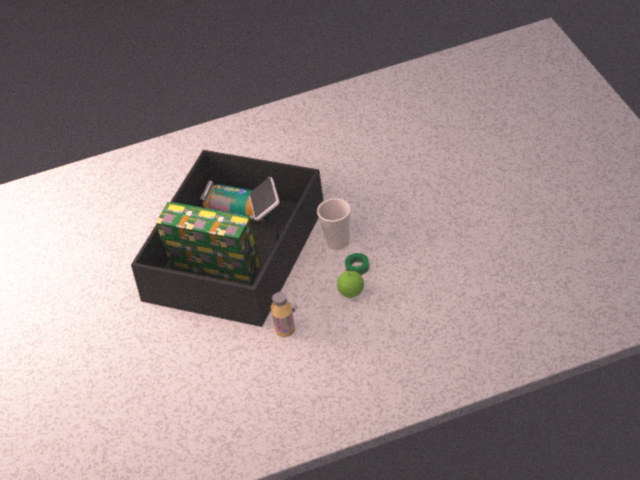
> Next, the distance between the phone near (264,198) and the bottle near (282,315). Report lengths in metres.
Looks like 0.33 meters.
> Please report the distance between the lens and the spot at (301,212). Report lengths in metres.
I'd say 3.18 meters.
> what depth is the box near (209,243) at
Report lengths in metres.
3.09 meters.
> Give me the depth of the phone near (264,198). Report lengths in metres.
Approximately 3.18 meters.
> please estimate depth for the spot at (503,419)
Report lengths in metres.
Close to 3.83 meters.
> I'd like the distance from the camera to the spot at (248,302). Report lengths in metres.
It's 3.02 meters away.
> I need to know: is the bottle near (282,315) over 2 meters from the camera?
Yes
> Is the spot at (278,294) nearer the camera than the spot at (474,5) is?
Yes
